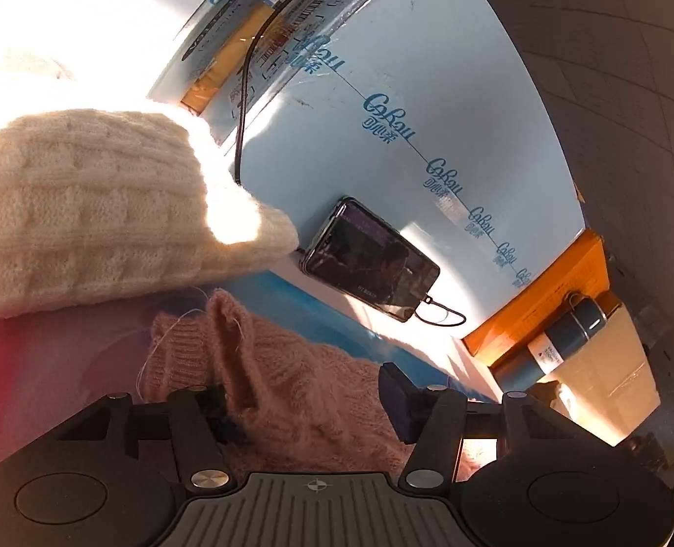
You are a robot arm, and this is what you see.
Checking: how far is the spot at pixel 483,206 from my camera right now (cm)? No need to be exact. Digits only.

36

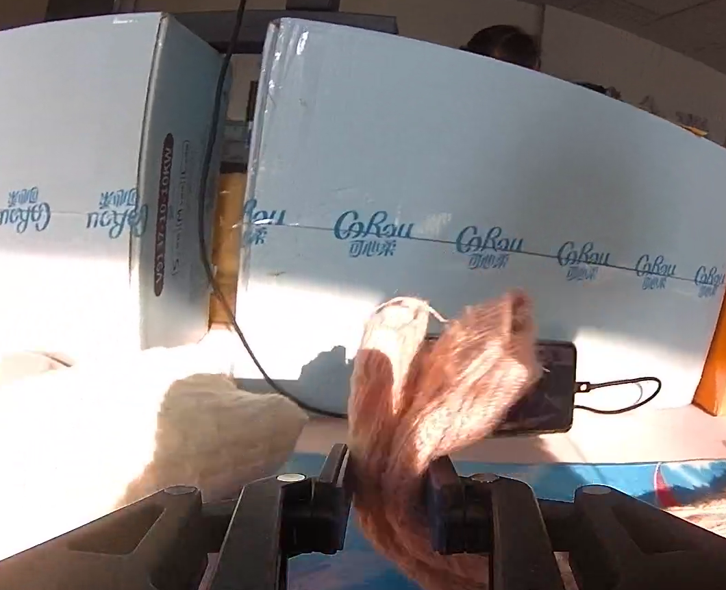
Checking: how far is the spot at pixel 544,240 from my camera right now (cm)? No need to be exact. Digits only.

37

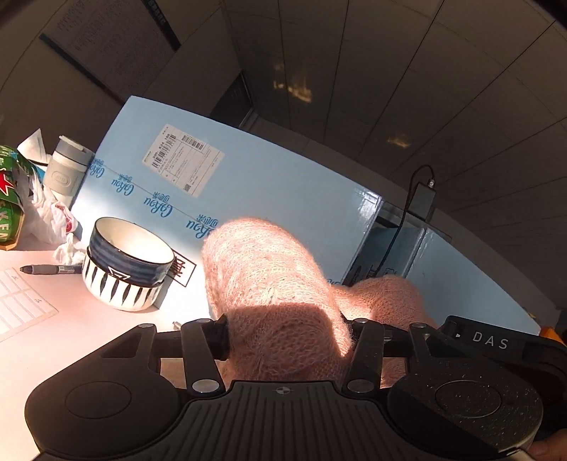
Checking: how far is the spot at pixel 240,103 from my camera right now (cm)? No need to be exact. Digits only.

349

